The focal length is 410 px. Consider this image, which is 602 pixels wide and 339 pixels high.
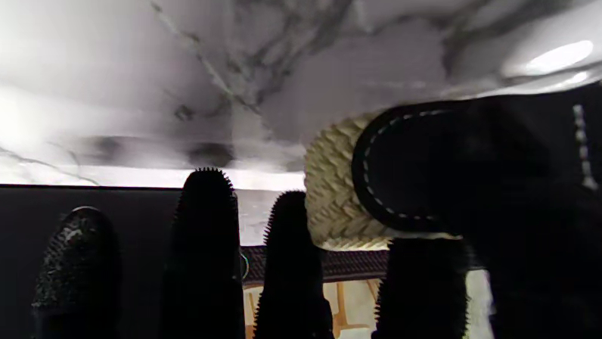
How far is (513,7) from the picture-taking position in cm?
7.7

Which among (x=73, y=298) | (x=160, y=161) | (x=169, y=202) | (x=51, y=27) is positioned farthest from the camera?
(x=169, y=202)

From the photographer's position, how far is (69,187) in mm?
145

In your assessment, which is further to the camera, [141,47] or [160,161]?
[160,161]

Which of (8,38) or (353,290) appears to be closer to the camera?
(8,38)

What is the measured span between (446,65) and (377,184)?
0.030m

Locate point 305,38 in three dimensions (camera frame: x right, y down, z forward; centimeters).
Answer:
(0.1, -2.4, 7.9)

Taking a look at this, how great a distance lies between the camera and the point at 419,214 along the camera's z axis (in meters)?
0.092

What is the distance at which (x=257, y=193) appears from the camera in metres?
0.182

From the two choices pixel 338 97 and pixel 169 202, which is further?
pixel 169 202

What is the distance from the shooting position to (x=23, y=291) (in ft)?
0.421

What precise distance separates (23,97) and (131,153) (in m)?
0.040

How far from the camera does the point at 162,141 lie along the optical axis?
0.117 metres

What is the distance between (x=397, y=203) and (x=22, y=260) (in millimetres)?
123

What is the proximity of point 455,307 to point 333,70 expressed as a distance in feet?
0.246

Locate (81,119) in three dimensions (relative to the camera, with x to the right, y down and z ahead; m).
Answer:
(-0.054, -0.012, 0.099)

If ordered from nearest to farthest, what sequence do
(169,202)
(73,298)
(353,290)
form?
(73,298), (169,202), (353,290)

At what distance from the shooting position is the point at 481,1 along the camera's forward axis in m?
0.074

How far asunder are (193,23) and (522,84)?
8.1 centimetres

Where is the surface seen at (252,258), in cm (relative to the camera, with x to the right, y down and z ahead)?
(-4.2, 7.8, 35.5)

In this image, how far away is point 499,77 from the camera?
0.102 metres

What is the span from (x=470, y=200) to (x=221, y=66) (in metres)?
0.054

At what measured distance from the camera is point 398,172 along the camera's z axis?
0.313 ft
